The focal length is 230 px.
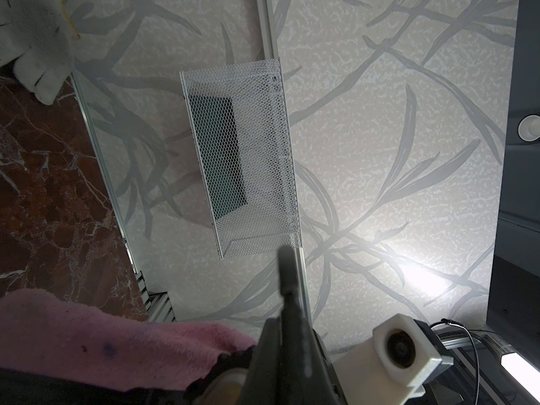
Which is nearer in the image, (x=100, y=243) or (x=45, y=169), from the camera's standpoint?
(x=45, y=169)

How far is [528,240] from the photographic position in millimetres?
1757

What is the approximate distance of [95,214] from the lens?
44.5 cm

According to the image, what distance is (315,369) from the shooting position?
2.58 inches

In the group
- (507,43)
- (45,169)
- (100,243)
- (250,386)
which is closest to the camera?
(250,386)

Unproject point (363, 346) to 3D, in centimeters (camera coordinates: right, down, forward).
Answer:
(7.6, 10.8, 17.6)

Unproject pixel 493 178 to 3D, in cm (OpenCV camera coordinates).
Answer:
(59.3, -6.1, 55.2)

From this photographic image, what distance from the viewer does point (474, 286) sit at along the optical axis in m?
0.631

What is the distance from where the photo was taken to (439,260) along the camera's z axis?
0.614 m

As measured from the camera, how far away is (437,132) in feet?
1.751

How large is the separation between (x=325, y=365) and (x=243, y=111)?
1.615 ft

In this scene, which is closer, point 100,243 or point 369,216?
point 100,243

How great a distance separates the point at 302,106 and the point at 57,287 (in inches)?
20.90

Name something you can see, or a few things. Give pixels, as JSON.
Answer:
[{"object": "cloth", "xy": [89, 336]}]

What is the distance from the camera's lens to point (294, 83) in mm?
514

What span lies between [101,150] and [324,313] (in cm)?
67.2

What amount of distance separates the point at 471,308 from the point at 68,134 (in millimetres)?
1071

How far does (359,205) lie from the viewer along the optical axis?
1.902ft
